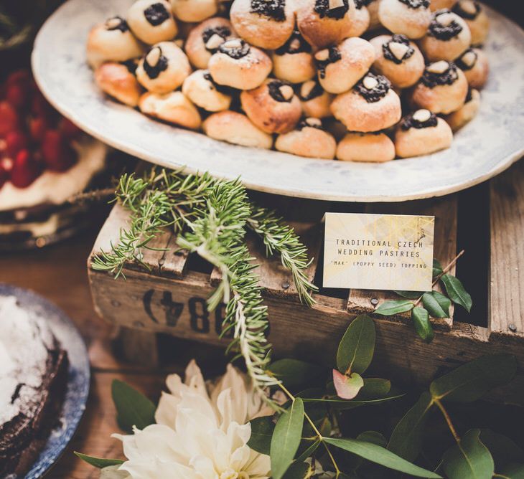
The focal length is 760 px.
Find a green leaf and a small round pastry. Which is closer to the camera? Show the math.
Green leaf: pixel (474, 378), depth ≈ 54.0 cm
Small round pastry: pixel (235, 130), depth ≈ 62.1 cm
Depths: 54.0 < 62.1
Closer to the camera: green leaf
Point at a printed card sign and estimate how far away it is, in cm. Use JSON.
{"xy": [378, 252], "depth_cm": 56.9}
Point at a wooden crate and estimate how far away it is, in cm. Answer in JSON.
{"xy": [337, 308], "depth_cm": 57.3}
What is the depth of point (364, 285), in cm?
56.7
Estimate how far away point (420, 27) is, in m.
0.625
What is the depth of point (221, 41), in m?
0.629
